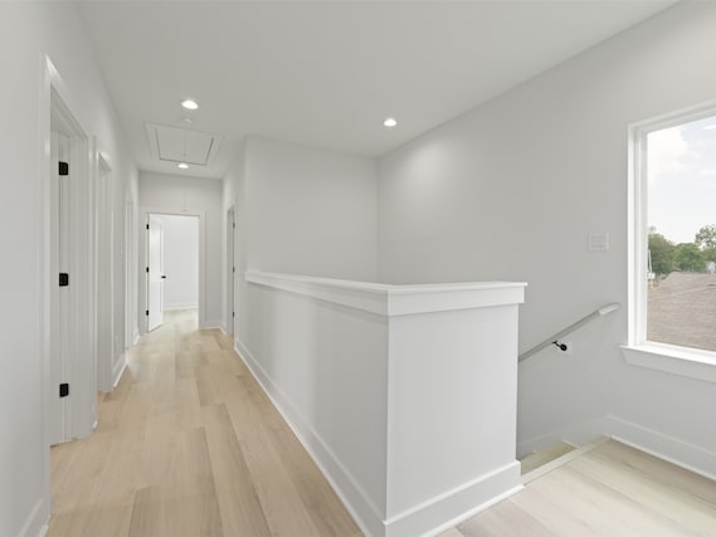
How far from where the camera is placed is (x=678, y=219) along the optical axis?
6.87ft

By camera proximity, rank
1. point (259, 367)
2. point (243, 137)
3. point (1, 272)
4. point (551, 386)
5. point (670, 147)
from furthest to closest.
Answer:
point (243, 137) → point (259, 367) → point (551, 386) → point (670, 147) → point (1, 272)

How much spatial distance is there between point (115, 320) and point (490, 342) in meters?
3.37

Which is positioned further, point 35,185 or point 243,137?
point 243,137

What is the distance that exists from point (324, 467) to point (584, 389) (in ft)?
6.01

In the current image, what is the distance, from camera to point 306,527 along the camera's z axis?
1.54 m

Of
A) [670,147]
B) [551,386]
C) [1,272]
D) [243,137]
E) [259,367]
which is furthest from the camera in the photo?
[243,137]

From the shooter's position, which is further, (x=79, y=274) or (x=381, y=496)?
(x=79, y=274)

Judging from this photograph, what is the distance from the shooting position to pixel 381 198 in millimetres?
4809

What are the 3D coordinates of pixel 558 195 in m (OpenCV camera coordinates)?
(1.48, -0.54, 2.59)

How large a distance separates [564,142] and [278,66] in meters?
2.18

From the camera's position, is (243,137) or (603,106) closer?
(603,106)

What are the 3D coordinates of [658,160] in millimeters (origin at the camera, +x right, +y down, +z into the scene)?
(1860, -670, 2158)

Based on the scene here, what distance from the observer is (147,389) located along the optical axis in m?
3.19

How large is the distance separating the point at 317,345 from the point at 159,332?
15.8 feet

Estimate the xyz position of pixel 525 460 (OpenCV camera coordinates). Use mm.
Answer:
(1130, 1299, 2365)

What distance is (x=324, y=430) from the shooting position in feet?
6.50

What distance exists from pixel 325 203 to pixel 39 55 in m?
3.12

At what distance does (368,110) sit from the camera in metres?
3.39

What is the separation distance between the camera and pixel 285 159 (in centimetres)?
420

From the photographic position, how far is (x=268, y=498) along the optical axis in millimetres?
1725

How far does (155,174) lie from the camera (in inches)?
224

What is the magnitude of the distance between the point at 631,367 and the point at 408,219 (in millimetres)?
2679
